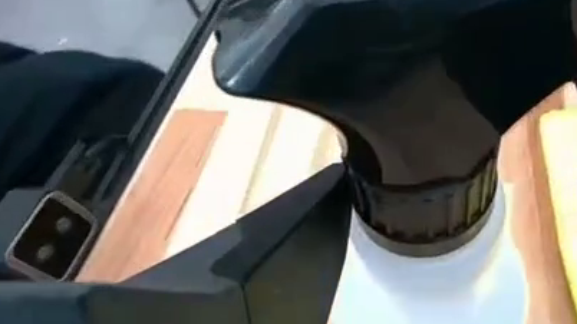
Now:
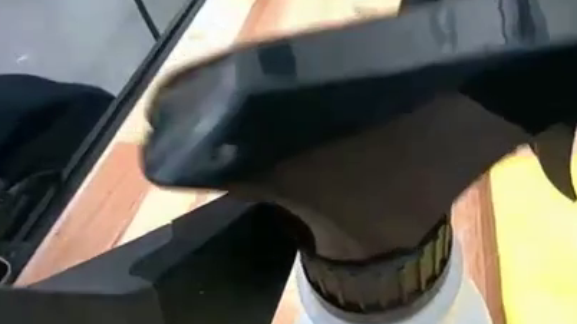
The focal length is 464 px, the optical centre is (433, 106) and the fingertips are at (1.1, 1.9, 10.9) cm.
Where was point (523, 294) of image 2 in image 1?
out of view
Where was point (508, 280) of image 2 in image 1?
[563, 226]
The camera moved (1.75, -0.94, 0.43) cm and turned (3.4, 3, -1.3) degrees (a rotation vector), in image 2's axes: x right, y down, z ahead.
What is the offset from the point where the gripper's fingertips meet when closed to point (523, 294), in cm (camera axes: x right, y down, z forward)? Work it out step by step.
Match in image 1: out of view, so can't triangulate
Estimated depth ~ 27.6 cm
Right of the camera = (x - centre x) * depth / focal length = (523 - 433) * 27.6 / 464 = 5.4 cm
Down from the camera = (y - centre y) * depth / focal length = (294 - 106) * 27.6 / 464 = 11.2 cm
From the fingertips = (right, down, depth) - fingertips = (5.4, 11.2, 27.6) - (1.1, 1.9, 10.9) = (4.3, 9.3, 16.7) cm
Would the fingertips close on that exact spot? no
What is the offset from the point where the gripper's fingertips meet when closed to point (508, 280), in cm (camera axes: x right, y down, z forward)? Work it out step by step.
Match in image 1: (563, 226)
Lens distortion: small
Without the rotation = (563, 226) rotated by (-3.4, -3, 1.3) degrees = (536, 257)
Disparity in x = 536 - 508 = 28 px
Pixels from centre = 536 - 433 = 103 px
Depth = (focal length * move right - pixels from centre * move ahead) / disparity = (464 * 1.75 - 103 * 0.43) / 28 = (812 - 44.29) / 28 = 767.71 / 28 = 27.4 cm
Right of the camera = (x - centre x) * depth / focal length = (508 - 433) * 27.4 / 464 = 4.4 cm
Down from the camera = (y - centre y) * depth / focal length = (280 - 106) * 27.4 / 464 = 10.3 cm
From the fingertips = (right, down, depth) - fingertips = (4.4, 10.3, 27.4) - (1.1, 1.9, 10.9) = (3.3, 8.4, 16.5) cm
Would the fingertips close on that exact spot? no
